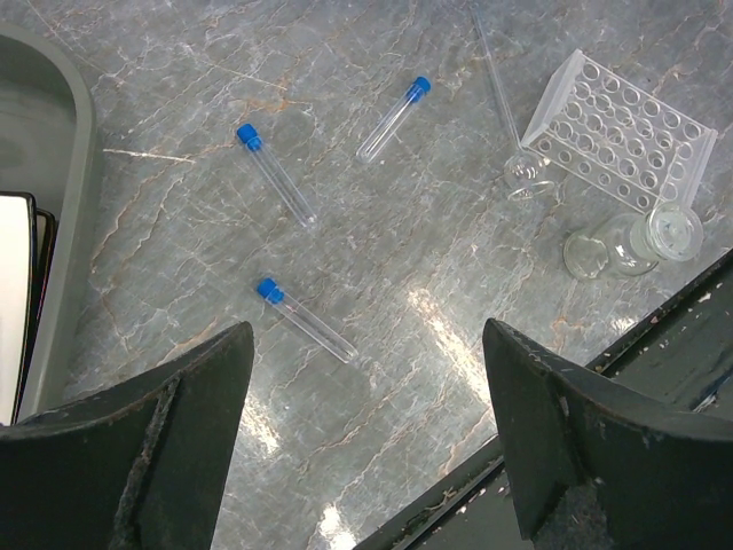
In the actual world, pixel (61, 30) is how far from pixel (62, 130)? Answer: 7.9 cm.
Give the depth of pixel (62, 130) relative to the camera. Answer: 31.0 cm.
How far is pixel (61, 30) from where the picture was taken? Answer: 32.4 cm.
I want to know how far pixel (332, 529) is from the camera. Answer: 30.4 cm.
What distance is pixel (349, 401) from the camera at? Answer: 31.8 cm.
